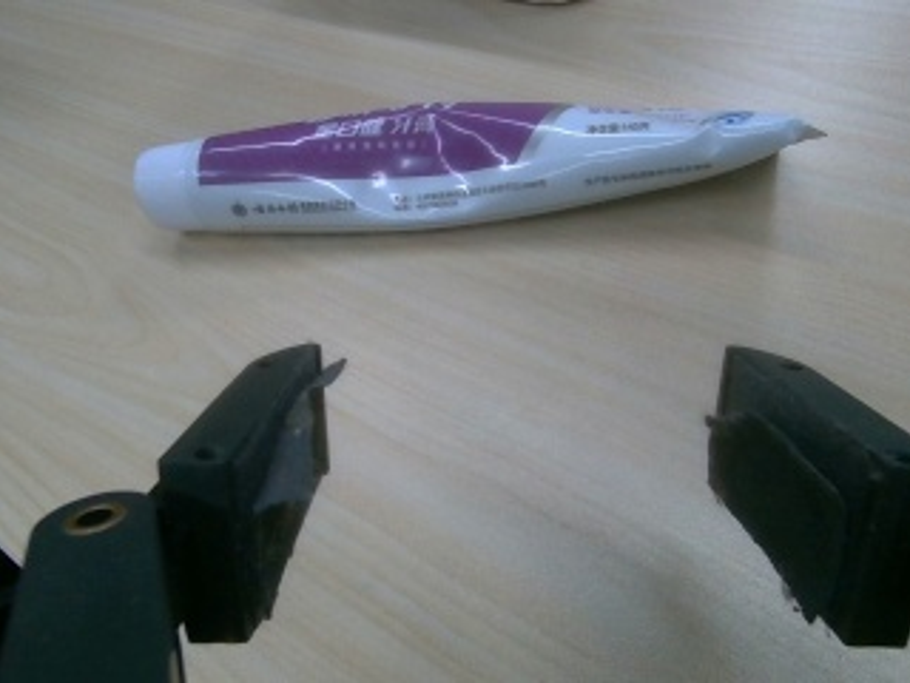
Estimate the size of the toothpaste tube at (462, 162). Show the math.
Physical size ≈ 19.5 cm
Opposite edges: (136, 199), (803, 125)
Size in the image = √((803 − 136)² + (199 − 125)²) = 671 px
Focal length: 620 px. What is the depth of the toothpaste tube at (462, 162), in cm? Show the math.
Distance from the camera = focal length × physical size ÷ size in the image = 620 × 19.5 ÷ 671 = 18.0 cm
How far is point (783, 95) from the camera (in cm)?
20.8
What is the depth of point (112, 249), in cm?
21.8
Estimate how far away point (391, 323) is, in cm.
18.0
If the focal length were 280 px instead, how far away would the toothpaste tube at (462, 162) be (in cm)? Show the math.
Distance from the camera = focal length × physical size ÷ size in the image = 280 × 19.5 ÷ 671 = 8.1 cm
